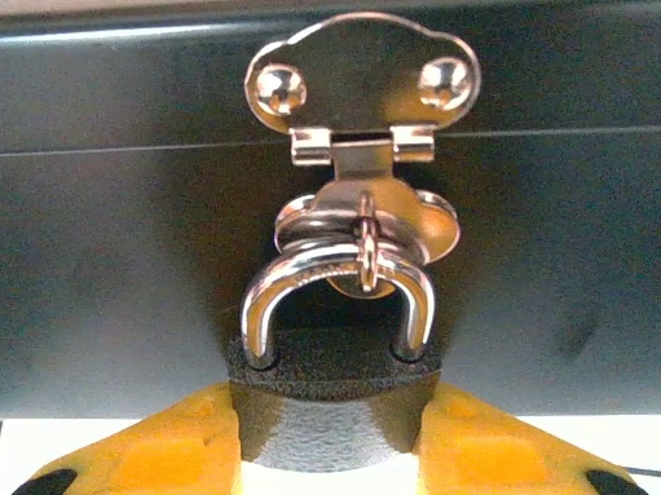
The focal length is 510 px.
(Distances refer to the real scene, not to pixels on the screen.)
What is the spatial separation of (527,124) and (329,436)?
5.4 centimetres

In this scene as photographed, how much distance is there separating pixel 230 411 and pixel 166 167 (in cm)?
4.0

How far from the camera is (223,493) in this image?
6.1cm

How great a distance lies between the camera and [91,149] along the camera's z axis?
0.065 metres

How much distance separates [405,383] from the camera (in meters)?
0.079

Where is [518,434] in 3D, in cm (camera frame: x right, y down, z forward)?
(2.7, 2.7, 7.4)

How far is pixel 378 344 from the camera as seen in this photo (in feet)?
0.279

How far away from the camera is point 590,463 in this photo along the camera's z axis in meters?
0.068

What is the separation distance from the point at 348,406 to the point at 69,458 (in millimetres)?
39

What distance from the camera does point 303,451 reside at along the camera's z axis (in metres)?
0.083

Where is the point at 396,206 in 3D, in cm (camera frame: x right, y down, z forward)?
(0.8, -0.5, 6.6)

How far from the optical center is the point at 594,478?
0.064 meters

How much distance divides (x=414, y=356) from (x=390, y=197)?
2.8 cm

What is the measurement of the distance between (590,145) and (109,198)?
6.5 centimetres

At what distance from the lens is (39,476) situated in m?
0.063

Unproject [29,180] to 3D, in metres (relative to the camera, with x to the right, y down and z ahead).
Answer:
(-0.041, -0.009, 0.068)

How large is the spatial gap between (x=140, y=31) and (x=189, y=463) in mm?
56

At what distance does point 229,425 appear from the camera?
0.251ft
